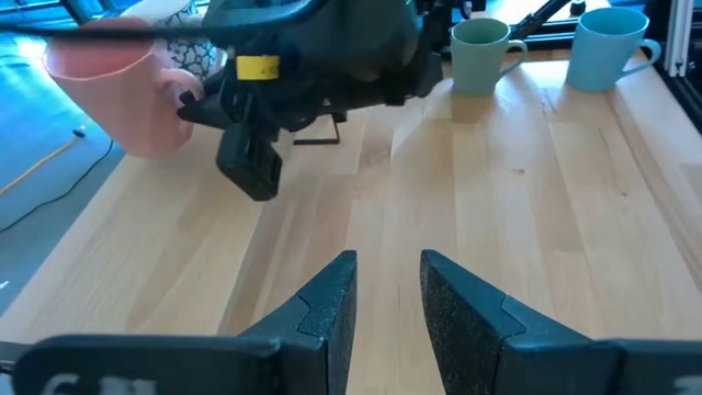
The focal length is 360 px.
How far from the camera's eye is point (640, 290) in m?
0.367

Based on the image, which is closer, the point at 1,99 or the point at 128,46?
the point at 128,46

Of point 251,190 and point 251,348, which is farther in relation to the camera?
point 251,190

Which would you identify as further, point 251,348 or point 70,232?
point 70,232

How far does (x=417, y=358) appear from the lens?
360 mm

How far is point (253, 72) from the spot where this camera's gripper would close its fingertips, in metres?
0.179

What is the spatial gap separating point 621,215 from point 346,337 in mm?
473

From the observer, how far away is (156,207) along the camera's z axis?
34.3 centimetres

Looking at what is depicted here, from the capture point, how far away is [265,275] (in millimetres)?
449

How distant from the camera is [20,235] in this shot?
1.713 m

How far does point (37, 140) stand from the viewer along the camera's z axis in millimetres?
2234

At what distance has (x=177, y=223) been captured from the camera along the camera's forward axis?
1.070ft

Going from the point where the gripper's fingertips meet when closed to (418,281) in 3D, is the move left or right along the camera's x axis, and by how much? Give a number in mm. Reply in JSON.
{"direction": "right", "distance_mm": 64}

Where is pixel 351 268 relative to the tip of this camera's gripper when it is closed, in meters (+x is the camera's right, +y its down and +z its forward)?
(-0.011, -0.002, -0.018)

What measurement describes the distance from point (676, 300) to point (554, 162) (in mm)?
210

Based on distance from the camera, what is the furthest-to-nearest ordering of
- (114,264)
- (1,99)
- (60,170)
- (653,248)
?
(1,99) → (60,170) → (653,248) → (114,264)

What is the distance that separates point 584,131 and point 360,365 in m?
0.457

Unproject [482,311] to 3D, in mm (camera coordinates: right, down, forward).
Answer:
(24, 21, 67)

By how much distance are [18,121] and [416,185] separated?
10.316ft

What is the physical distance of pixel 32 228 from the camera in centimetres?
173.4

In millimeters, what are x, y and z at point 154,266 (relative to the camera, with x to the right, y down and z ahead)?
(-170, 55, 299)

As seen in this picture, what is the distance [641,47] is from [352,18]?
0.686 m

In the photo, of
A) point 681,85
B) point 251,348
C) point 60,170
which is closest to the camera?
point 251,348

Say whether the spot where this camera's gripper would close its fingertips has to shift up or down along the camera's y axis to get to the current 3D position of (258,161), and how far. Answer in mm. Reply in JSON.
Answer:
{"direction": "up", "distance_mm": 46}

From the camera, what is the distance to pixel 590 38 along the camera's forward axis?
52.0 centimetres

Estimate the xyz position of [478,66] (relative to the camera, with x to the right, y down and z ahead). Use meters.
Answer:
(0.200, -0.217, 0.568)

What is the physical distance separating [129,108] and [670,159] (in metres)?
0.627
